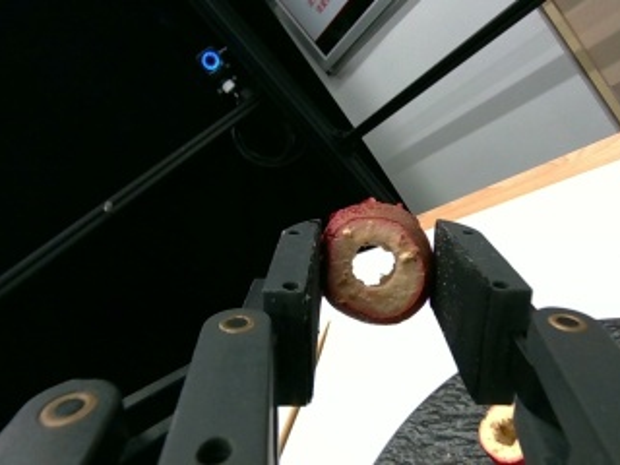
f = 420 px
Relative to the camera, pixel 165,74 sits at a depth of 131 centimetres.
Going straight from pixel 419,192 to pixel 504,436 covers 155 centimetres.
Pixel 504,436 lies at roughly 17 centimetres from the camera.
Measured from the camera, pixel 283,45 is 137 centimetres away.
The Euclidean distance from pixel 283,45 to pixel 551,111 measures 87 centimetres.
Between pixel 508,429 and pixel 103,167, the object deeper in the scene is pixel 103,167.
